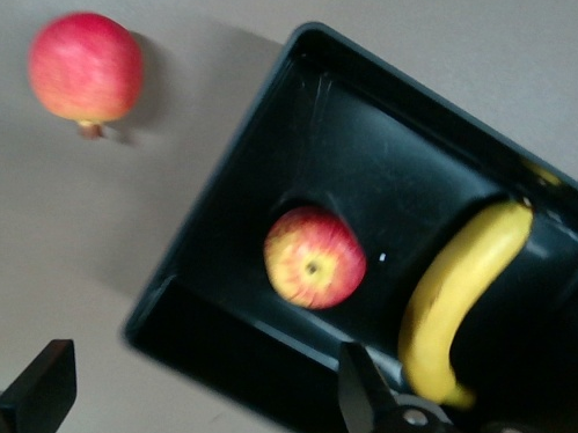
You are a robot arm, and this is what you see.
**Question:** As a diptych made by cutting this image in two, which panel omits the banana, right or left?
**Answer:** left

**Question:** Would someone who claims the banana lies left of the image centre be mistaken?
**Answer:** yes

